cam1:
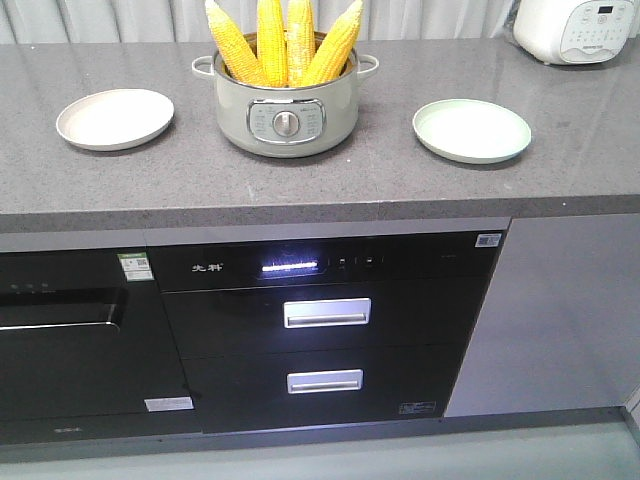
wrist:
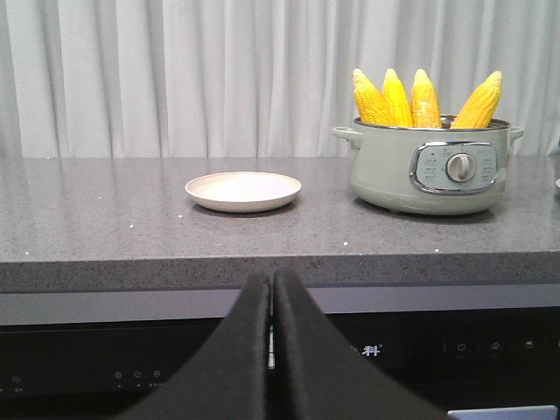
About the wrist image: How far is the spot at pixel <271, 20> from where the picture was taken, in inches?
41.0 inches
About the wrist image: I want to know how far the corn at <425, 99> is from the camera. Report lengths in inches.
30.0 inches
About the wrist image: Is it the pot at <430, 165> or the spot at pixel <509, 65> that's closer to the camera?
the pot at <430, 165>
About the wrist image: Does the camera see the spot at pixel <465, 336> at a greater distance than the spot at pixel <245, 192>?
no
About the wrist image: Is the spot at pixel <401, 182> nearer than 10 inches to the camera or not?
no
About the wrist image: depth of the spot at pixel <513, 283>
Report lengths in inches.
21.8 inches
